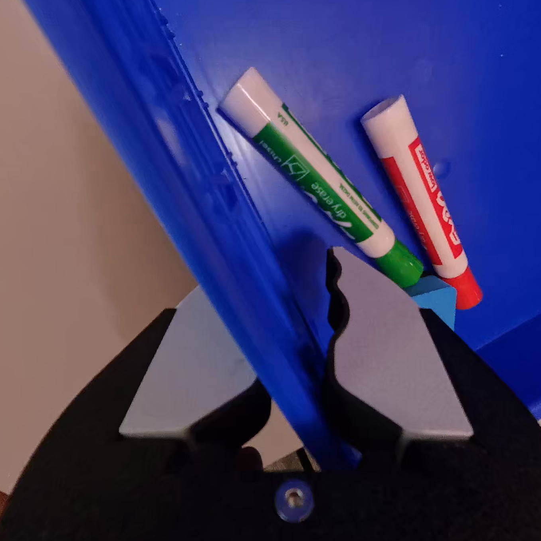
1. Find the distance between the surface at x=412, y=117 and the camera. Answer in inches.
Roughly 5.5 inches.
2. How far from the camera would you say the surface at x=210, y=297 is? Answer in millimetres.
63 millimetres.
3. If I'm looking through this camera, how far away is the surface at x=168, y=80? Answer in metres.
I'd estimate 0.072 metres.
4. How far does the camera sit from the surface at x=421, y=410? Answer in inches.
I'd say 2.5 inches.
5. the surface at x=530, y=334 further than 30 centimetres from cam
no
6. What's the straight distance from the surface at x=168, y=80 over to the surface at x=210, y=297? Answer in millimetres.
Roughly 47 millimetres in a straight line.
